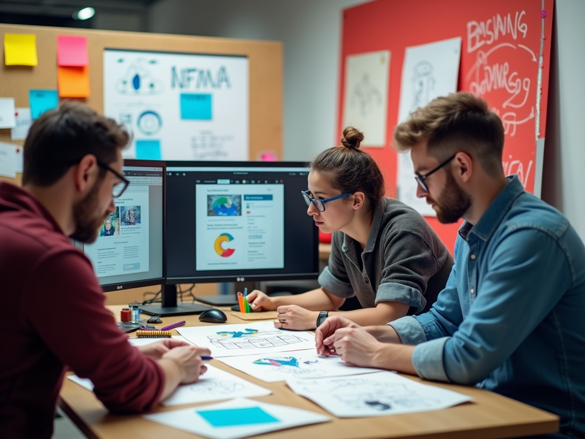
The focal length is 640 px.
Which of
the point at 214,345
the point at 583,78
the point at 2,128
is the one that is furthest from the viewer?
the point at 2,128

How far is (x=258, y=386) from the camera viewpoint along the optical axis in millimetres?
1362

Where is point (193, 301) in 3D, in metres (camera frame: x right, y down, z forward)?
(-0.38, 0.31, 2.46)

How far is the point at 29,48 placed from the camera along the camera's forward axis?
3164mm

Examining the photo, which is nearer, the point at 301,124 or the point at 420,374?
the point at 420,374

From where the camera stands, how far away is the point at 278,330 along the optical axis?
1.91m

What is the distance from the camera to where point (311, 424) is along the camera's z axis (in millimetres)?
1134

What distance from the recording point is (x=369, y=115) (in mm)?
3822

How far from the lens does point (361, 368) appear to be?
1.48 metres

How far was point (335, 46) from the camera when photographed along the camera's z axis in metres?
4.29

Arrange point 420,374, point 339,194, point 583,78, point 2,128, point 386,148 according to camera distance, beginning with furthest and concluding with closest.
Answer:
point 386,148 > point 2,128 > point 583,78 > point 339,194 > point 420,374

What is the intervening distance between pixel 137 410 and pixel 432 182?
2.67ft

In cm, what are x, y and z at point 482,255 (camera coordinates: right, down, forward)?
(44, 8, 148)

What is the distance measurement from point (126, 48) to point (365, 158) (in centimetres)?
195

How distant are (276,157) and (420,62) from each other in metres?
0.98

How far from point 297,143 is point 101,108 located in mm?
1848

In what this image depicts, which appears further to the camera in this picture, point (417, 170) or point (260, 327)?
point (260, 327)

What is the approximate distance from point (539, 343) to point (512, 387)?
12 cm

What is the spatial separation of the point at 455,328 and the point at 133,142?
2.33 m

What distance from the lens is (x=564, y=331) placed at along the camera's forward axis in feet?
4.56

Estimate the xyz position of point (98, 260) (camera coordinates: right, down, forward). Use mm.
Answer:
(-587, 124, 1952)

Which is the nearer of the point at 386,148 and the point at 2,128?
the point at 2,128

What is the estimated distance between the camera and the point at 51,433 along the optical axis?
47.4 inches
